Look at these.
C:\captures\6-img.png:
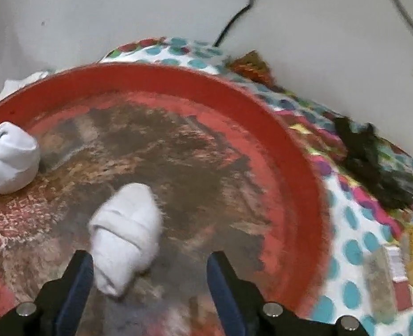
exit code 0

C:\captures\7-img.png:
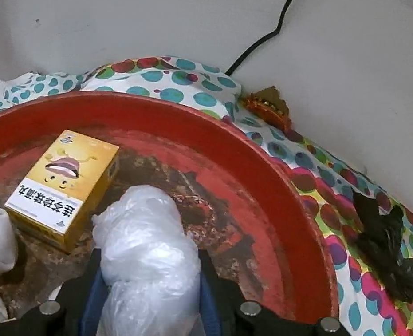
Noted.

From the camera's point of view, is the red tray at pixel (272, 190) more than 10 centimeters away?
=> Yes
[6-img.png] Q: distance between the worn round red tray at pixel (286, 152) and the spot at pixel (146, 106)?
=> Straight line: 16.0 centimeters.
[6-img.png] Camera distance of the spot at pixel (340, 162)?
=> Its depth is about 29.6 centimeters.
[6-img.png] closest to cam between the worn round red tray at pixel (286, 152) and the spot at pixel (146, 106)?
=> the worn round red tray at pixel (286, 152)
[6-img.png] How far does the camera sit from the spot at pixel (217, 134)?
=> It's 28.5 centimeters away.
